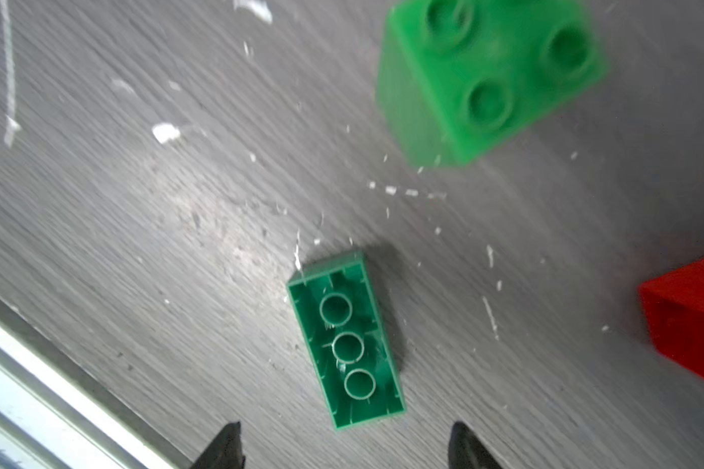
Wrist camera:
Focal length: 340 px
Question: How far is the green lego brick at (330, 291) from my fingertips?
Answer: 5.3 centimeters

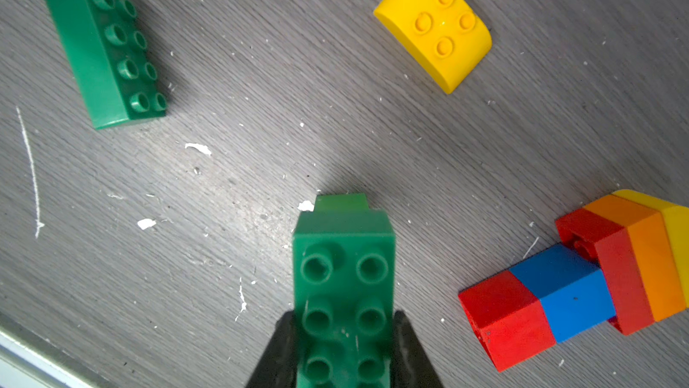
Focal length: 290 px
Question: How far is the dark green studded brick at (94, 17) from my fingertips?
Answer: 17.0 centimeters

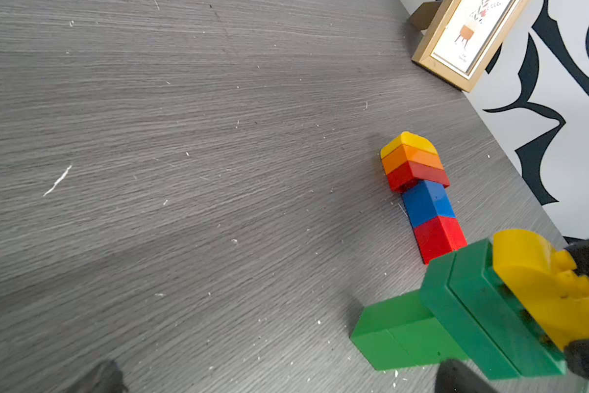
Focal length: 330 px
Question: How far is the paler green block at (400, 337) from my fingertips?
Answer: 14.7 centimeters

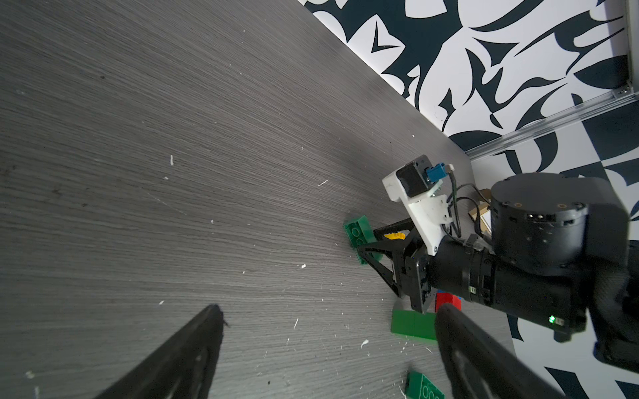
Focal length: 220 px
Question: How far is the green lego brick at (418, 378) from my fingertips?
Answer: 32.3 centimeters

